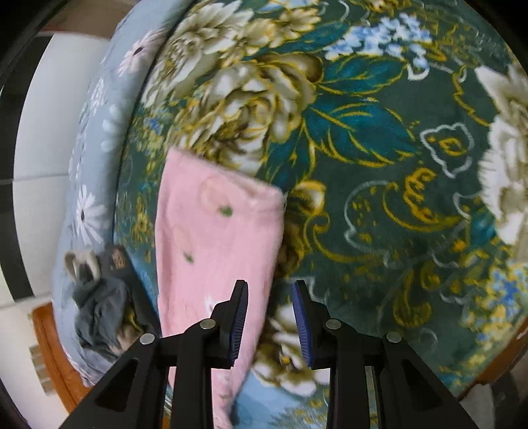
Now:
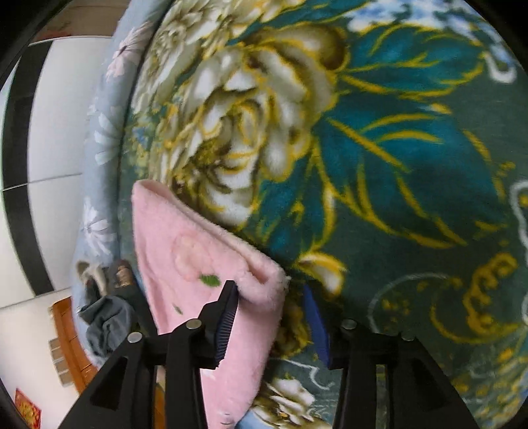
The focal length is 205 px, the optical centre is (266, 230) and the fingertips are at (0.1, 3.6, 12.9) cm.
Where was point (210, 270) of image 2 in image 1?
[227, 202]
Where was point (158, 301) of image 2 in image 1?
[165, 258]
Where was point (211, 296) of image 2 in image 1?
[227, 225]
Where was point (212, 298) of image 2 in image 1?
[228, 228]
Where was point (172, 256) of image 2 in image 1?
[198, 195]
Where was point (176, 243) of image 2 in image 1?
[204, 184]
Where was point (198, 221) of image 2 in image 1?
[222, 169]
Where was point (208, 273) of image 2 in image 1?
[225, 205]
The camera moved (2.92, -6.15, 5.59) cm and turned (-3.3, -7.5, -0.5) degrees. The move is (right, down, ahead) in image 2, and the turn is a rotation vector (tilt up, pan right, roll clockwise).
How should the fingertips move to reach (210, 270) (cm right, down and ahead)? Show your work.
In image 1: (227, 202)
Lens distortion: small
With the camera's turn undone = (227, 202) rotated by (3.3, 7.5, 0.5) degrees = (254, 190)
Shift in y = 190 - 270 = -80 px
Pixels from centre = 190 - 230 = -40 px
Depth = (focal length * move down - pixels from centre * move ahead) / shift = (205 * (-6.15) - (-40) * 5.59) / (-80) = (-1260.75 - (-223.6)) / (-80) = -1037.15 / (-80) = 13.0 cm
Right of the camera ≈ -3.8 cm
Down from the camera ≈ 2.6 cm
From the fingertips = (right, down, depth) - fingertips = (-3.8, 2.6, 13.0) - (0.1, 3.6, 12.9) = (-3.9, -1.0, 0.1) cm
Would closing now pinch that exact spot? maybe
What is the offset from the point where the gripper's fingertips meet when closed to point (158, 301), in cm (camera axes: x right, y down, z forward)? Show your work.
In image 1: (165, 258)
Lens distortion: too large to triangulate
Depth ≈ 21.3 cm
Right of the camera ≈ -13.2 cm
Down from the camera ≈ 8.6 cm
From the fingertips = (right, down, depth) - fingertips = (-13.2, 8.6, 21.3) - (0.1, 3.6, 12.9) = (-13.3, 5.0, 8.4) cm
Would closing now pinch that exact spot? no
